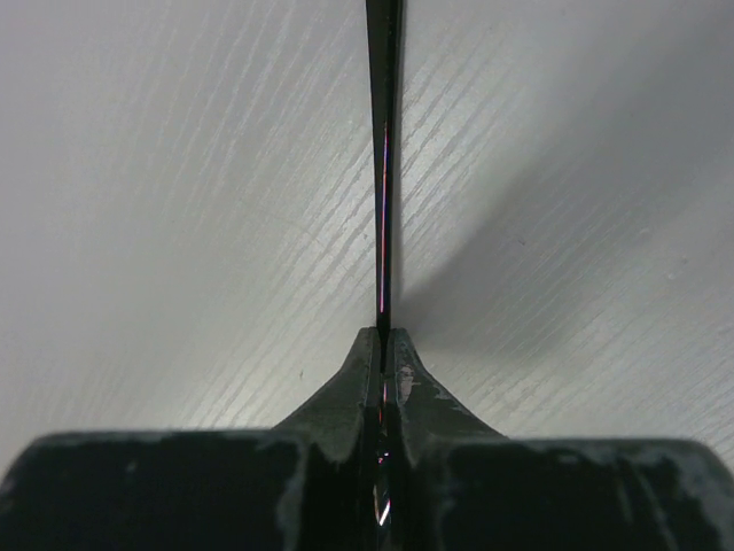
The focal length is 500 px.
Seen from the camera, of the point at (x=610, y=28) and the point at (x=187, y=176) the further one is the point at (x=187, y=176).
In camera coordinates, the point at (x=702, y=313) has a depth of 12.2 cm.
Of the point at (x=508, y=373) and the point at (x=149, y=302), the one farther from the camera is the point at (x=149, y=302).
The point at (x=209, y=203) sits 15.7 cm from the camera.
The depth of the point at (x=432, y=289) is 14.3 cm.
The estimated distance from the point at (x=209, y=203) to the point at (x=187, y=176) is 1.1 cm.
